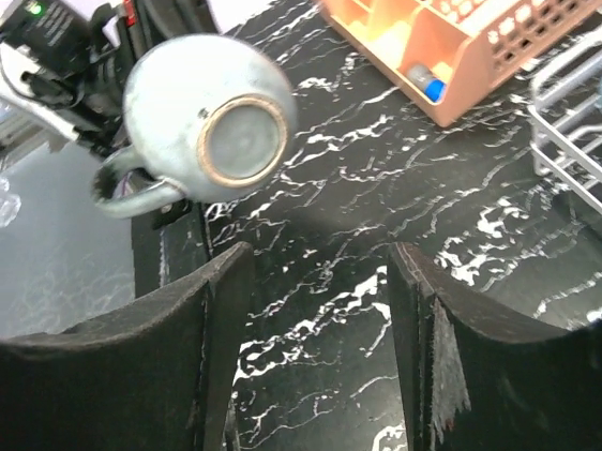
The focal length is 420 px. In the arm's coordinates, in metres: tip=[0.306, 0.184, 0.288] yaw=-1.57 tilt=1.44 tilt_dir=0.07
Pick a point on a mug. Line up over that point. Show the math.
Mug: at (210, 109)
Going straight down, the gripper lands at: (459, 368)
Gap right in the image ≈ -0.065 m
Gap up in the image ≈ 0.092 m
Image right, in the arm's axes = (cos(yaw), sin(yaw)) = (cos(-1.57), sin(-1.57)) = (0.001, -1.000)
Image up, in the arm's axes = (-sin(yaw), cos(yaw)) = (1.000, 0.001)
Move = gap right * image right + gap up * image up = -0.065 * (0.001, -1.000) + 0.092 * (1.000, 0.001) = (0.092, 0.065) m
New position = tip + move = (0.306, 0.184) + (0.092, 0.065) = (0.398, 0.249) m
Distance to move = sqrt(0.092^2 + 0.065^2) = 0.113 m
Lined up already (within 0.02 m)? 0.113 >= 0.02, so no
